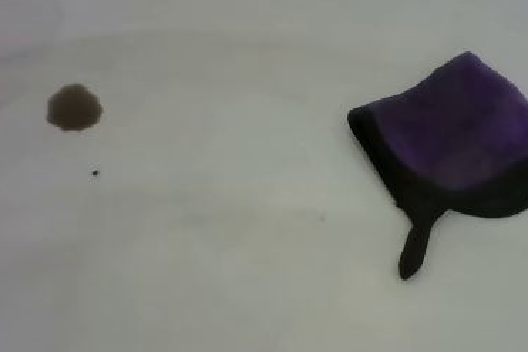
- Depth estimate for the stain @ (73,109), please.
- 59.4 cm.
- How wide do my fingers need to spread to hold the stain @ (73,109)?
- 3.3 cm.
